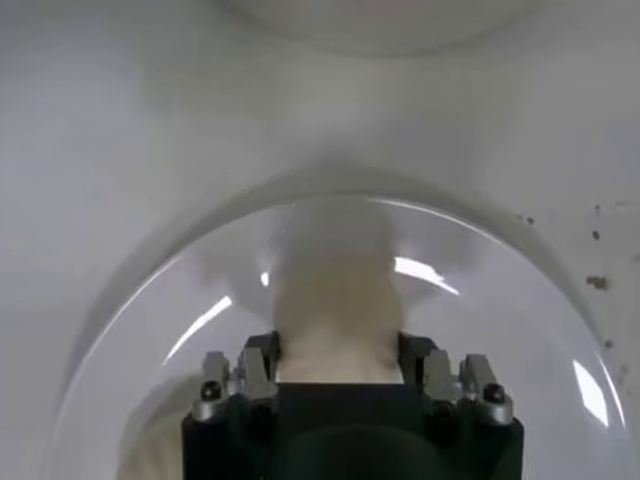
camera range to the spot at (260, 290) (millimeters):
236
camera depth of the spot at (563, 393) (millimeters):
252
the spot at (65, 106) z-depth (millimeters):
246
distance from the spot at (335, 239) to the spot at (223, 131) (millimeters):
93
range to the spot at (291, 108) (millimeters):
255
